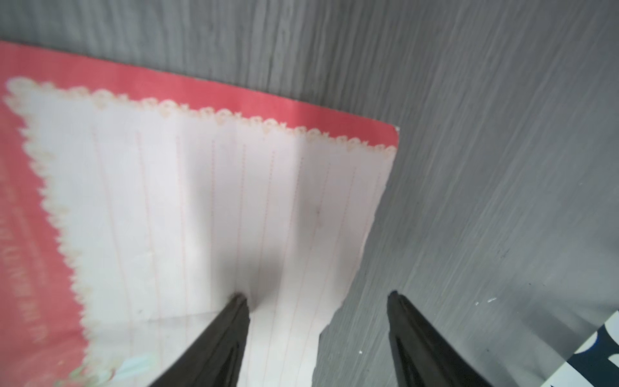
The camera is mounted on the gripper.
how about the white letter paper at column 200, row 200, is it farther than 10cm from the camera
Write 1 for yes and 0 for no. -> 0
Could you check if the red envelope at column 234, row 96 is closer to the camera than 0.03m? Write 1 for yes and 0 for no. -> 0
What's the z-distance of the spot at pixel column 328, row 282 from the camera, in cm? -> 10cm
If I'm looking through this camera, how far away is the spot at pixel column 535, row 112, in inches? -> 4in
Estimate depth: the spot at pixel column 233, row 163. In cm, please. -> 7cm
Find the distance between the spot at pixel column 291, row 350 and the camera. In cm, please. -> 11cm
